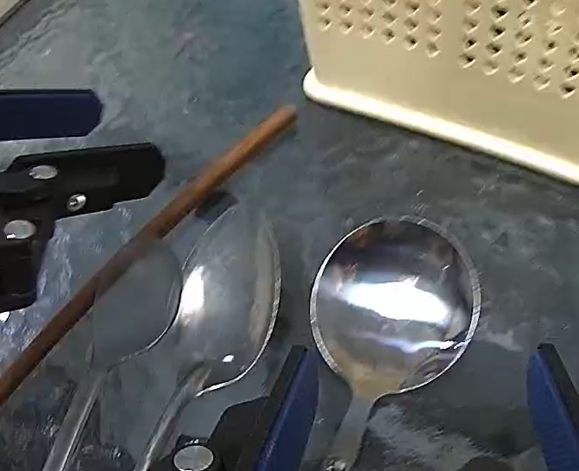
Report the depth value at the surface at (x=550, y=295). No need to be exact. 0.15 meters
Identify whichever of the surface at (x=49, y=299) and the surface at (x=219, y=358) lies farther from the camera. the surface at (x=49, y=299)
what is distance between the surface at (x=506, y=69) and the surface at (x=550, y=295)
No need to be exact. 0.08 meters
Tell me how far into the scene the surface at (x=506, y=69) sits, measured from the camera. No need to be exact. 0.16 meters
